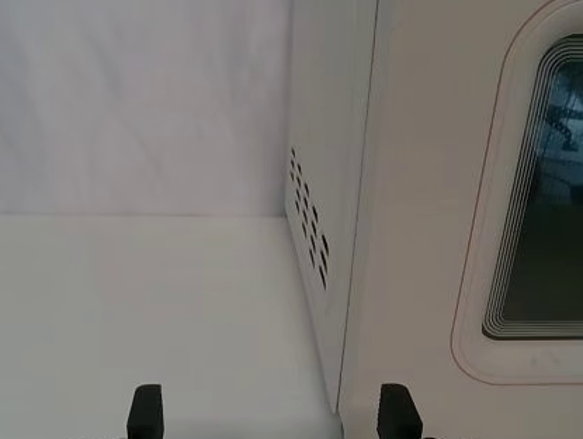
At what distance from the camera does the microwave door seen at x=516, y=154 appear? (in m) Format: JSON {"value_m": 0.211}
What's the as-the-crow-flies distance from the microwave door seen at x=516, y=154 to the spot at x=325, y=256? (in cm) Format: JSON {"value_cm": 12.4}
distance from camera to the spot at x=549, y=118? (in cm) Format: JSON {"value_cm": 20.8}
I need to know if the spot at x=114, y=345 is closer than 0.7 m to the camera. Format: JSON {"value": true}
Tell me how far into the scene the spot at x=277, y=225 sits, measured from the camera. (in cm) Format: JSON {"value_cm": 50.3}
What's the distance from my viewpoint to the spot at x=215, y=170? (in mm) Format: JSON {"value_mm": 497}
